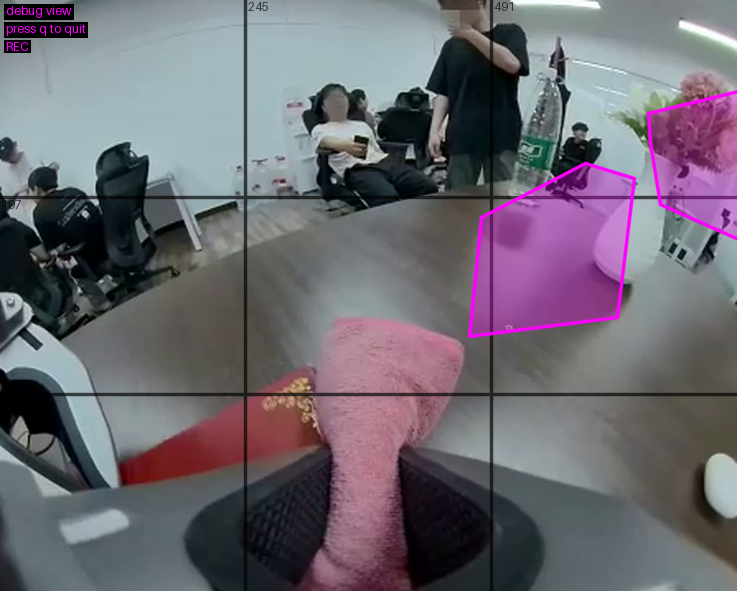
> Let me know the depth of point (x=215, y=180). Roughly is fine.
Around 245 cm.
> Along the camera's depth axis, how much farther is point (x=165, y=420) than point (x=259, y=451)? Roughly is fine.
5 cm farther.
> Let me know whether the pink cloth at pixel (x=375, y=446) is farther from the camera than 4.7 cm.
Yes.
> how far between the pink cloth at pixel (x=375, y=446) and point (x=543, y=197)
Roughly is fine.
Just about 85 cm.
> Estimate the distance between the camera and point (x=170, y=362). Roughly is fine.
The camera is 20 cm from point (x=170, y=362).
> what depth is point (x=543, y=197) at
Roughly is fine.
Approximately 65 cm.
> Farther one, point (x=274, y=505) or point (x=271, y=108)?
That would be point (x=271, y=108).
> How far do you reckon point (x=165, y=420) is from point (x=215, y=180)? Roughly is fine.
Estimated: 311 cm.
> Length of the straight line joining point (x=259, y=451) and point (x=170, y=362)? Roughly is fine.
My estimate is 17 cm.
